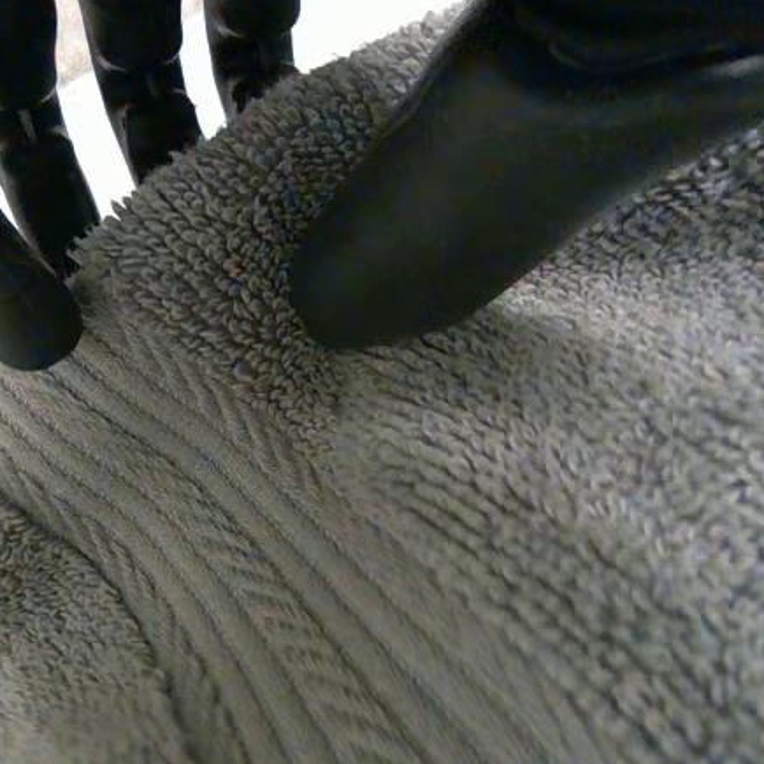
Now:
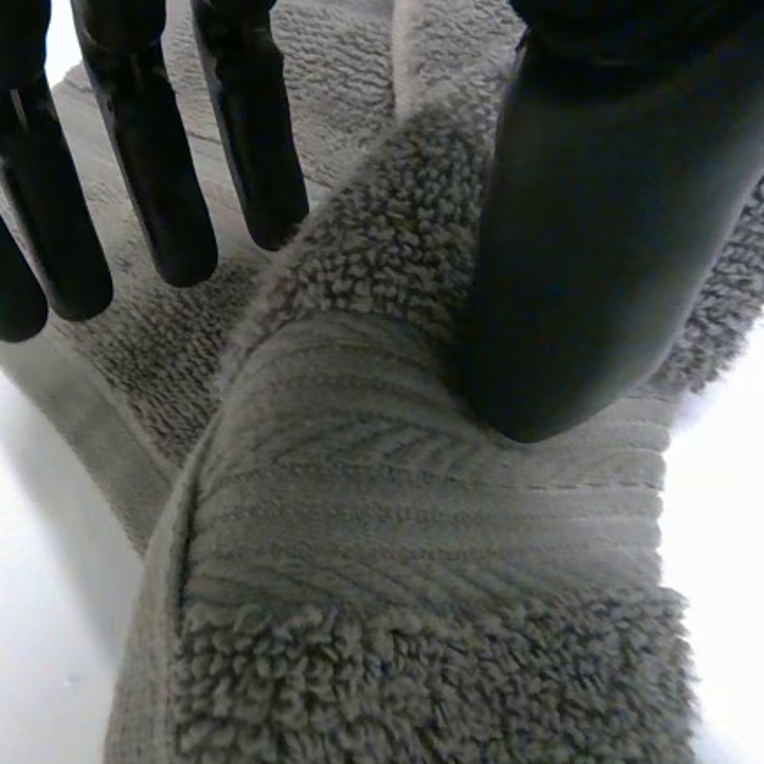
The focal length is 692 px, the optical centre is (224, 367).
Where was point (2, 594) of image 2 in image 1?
out of view
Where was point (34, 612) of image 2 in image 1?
out of view
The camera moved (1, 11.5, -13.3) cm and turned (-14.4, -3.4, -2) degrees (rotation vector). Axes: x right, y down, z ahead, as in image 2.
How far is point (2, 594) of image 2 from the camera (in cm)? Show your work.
Match in image 1: out of view, so can't triangulate
Estimated depth ≈ 23.7 cm
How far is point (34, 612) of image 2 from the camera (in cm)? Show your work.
Match in image 1: out of view, so can't triangulate
Estimated depth ≈ 23.1 cm
